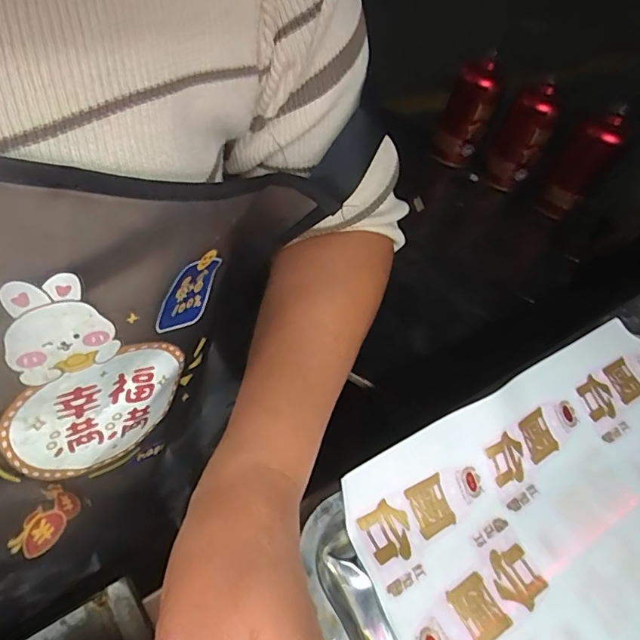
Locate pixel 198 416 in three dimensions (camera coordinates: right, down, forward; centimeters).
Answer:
(-8.2, 6.5, 33.7)

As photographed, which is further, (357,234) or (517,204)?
(517,204)

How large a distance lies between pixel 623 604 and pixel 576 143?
713 mm

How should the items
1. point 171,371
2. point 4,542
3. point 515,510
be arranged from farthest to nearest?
point 515,510 → point 171,371 → point 4,542

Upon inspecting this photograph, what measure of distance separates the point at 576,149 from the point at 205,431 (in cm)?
75.7

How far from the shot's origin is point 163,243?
19.9 centimetres

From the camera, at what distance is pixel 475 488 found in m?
0.308

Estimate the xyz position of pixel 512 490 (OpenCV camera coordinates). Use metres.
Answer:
(0.124, 0.110, 0.320)

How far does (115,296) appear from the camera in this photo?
0.198 metres

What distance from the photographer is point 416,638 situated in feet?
0.838

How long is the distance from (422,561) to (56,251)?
0.796 feet

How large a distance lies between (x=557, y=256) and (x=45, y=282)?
2.682 ft

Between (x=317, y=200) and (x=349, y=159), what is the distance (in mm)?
27

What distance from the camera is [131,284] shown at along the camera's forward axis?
200 mm

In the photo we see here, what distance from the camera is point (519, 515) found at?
30.9 centimetres

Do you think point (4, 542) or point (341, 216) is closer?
point (4, 542)

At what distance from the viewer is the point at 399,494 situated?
0.290m

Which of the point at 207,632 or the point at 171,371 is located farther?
the point at 171,371

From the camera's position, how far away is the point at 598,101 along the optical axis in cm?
73.3

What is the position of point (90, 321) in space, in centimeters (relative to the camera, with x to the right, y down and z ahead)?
(-9.1, 0.0, 19.6)

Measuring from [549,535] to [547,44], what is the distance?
763 mm

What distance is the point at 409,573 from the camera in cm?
27.2

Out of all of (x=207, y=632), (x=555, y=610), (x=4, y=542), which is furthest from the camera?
(x=555, y=610)
